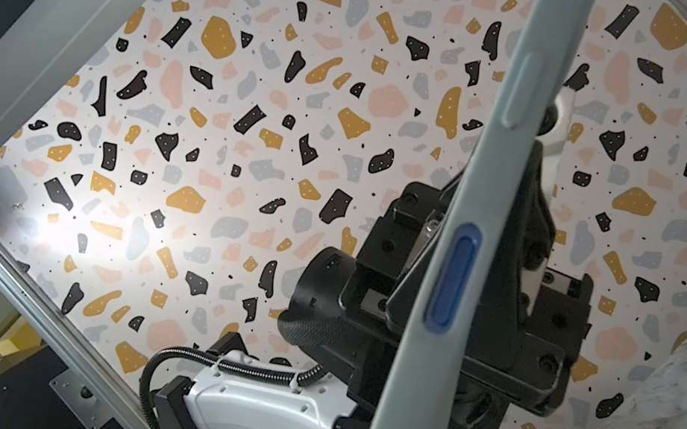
Operator: I want to know how far the surface at column 129, row 249 is from the camera. Use a full sentence.
Robot: The estimated depth of the surface at column 129, row 249 from the camera is 0.831 metres.
Operator: camera to the surface at column 349, row 182 distance pls
Use a full sentence.
Robot: Relative to the camera, the surface at column 349, row 182 sits at a depth of 0.809 metres.
Operator: Tell me the distance between the camera and the surface at column 331, row 67. Use a full sentence.
Robot: The surface at column 331, row 67 is at a depth of 0.824 metres.
Operator: Could you tell me how far apart the surface at column 685, row 57 and the surface at column 349, row 182 really are? Use a full sentence.
Robot: In the real scene, the surface at column 685, row 57 and the surface at column 349, row 182 are separated by 0.547 metres, point to point.
